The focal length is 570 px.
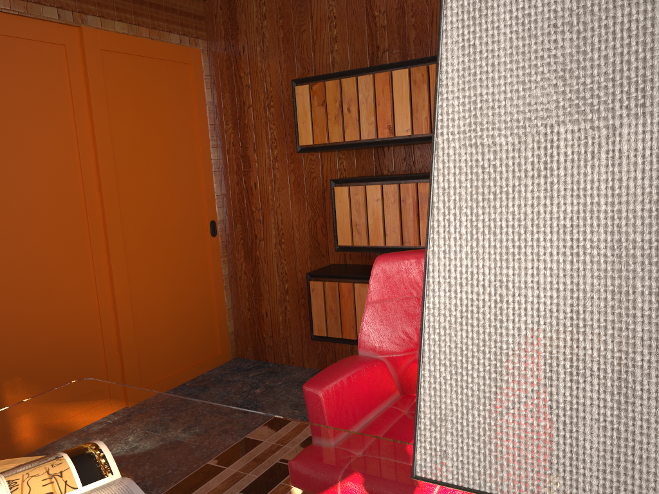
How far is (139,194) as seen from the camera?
10.7 ft

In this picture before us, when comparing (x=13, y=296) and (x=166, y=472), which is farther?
(x=13, y=296)

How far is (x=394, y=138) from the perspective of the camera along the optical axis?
2813mm

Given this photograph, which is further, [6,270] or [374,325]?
[6,270]

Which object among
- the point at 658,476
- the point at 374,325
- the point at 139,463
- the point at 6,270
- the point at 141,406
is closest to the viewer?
the point at 658,476

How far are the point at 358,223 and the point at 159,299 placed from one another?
1.32 meters

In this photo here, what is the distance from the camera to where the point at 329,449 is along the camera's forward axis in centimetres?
129

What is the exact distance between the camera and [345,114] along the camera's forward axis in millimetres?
2899

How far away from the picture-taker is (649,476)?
10.2 inches

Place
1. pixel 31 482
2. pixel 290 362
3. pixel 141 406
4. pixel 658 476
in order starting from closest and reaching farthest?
pixel 658 476 → pixel 31 482 → pixel 141 406 → pixel 290 362

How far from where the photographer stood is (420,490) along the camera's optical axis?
1110 millimetres

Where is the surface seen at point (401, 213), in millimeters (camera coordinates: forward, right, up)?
(2858, 359, 169)

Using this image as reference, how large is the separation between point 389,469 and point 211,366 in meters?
2.75

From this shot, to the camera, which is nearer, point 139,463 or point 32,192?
point 139,463

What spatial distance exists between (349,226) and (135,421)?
1697 millimetres

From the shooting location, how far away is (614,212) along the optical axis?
26cm

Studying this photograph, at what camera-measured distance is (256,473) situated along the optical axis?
3.99 feet

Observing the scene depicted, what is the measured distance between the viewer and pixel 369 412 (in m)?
1.81

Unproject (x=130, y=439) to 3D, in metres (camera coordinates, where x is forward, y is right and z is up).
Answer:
(1.42, -0.49, -0.48)

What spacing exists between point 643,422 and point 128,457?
4.25ft

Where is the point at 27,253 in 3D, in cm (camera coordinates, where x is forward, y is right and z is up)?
(273, -144, -3)

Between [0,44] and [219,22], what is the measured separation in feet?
4.53

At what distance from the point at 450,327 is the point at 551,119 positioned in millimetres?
115
